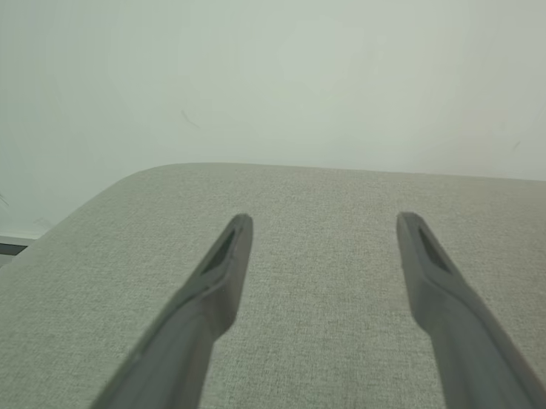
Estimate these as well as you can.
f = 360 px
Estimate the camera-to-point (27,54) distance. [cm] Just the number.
69.9
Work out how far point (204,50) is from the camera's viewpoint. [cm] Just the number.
62.6
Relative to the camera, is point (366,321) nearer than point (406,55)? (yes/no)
yes
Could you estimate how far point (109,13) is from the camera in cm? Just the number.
63.4
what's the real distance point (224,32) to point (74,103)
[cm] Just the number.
33.0
